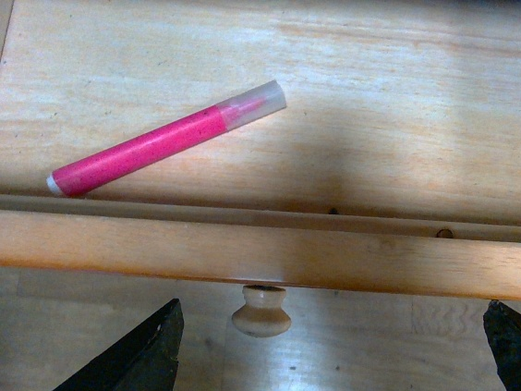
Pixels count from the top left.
- the pink marker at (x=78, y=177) left-right relation to gripper: left
- the pink marker distance along gripper axis: 10.8 centimeters
